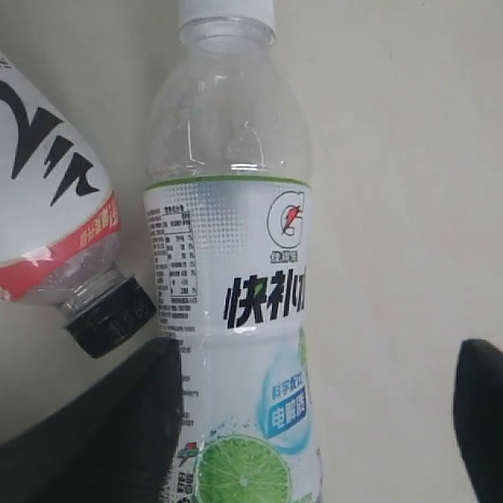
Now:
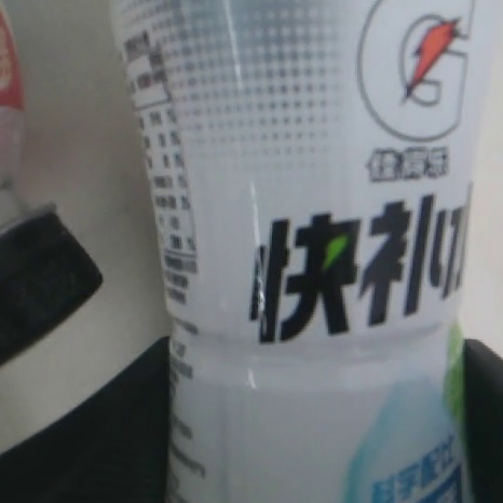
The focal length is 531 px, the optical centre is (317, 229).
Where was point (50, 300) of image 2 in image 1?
[137, 317]
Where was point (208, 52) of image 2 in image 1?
[210, 209]
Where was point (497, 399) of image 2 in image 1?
on the gripper
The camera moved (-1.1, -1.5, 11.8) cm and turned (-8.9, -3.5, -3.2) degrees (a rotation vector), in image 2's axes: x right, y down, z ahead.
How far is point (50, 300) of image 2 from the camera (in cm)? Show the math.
Match in image 1: (137, 317)
Lens distortion: small
Corrected for the turn = (137, 317) rotated by (8.9, 3.5, 3.2) degrees = (172, 224)
Parallax in x = 172 - 50 = 122 px
Pixels from centre = 172 - 317 = -145 px
Depth = (focal length * move right - pixels from centre * move ahead) / parallax = (531 * (-1.1) - (-145) * 11.8) / 122 = (-584.1 - (-1711)) / 122 = 1126.9 / 122 = 9.2 cm
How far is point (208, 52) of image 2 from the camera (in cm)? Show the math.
Match in image 1: (210, 209)
Lens distortion: small
Corrected for the turn = (210, 209) rotated by (8.9, 3.5, 3.2) degrees = (245, 121)
Parallax in y = 121 - 52 = 69 px
Pixels from centre = 121 - 229 = -108 px
Depth = (focal length * move down - pixels from centre * move ahead) / parallax = (531 * (-1.5) - (-108) * 11.8) / 69 = (-796.5 - (-1274.4)) / 69 = 477.9 / 69 = 6.9 cm
